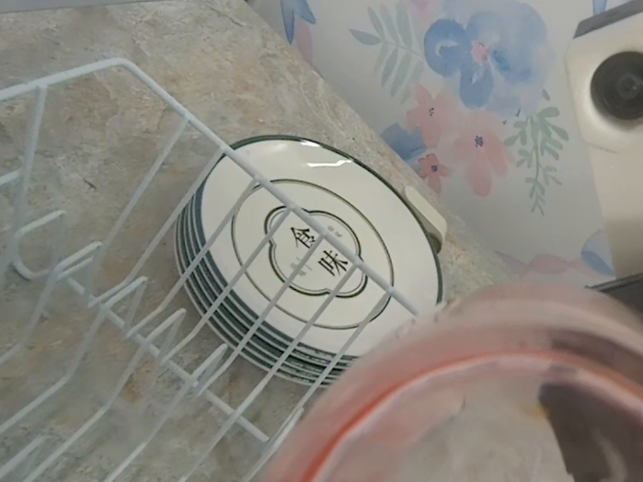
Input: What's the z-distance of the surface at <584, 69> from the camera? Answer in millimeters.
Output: about 159 mm
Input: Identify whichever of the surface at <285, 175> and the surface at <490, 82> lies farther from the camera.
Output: the surface at <490, 82>
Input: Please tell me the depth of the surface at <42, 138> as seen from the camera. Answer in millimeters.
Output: about 502 mm
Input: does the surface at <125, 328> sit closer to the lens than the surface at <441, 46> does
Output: yep
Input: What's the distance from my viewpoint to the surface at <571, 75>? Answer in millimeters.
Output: about 162 mm
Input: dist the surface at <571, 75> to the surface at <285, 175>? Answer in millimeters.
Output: about 388 mm
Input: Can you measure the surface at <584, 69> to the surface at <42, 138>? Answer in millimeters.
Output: about 426 mm
